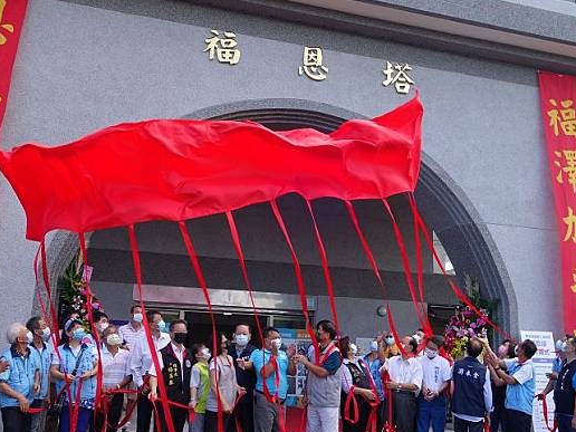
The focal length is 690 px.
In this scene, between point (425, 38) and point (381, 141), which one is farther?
point (425, 38)

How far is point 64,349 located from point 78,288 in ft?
6.07

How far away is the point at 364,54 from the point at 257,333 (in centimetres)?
502

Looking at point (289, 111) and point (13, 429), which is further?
point (289, 111)

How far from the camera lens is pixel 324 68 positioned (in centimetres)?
991

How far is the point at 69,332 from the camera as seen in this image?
6848 mm

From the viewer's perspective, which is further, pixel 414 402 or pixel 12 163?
pixel 414 402

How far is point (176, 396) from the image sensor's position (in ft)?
23.1

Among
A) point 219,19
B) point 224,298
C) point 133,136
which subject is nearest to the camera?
point 133,136

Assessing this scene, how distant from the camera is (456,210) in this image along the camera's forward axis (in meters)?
10.3

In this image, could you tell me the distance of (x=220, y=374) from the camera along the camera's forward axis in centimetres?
704

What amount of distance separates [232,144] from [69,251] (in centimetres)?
437

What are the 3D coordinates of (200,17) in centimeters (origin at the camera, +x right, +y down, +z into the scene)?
(-121, -274, 945)

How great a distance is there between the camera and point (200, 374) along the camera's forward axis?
23.2ft

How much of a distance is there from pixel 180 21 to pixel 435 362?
5553mm

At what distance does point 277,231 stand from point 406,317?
3.14 m

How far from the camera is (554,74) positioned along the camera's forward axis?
1111 centimetres

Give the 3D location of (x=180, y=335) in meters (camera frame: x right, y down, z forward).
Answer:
(-1.13, 1.26, 7.28)

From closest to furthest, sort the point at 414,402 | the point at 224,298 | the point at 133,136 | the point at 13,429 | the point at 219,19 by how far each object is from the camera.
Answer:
the point at 133,136 < the point at 13,429 < the point at 414,402 < the point at 219,19 < the point at 224,298

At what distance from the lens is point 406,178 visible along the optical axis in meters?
5.56

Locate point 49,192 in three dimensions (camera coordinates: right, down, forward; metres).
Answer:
(-1.80, -0.18, 5.22)

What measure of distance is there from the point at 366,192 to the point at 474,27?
5.91 meters

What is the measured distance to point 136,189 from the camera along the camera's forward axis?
16.2 ft
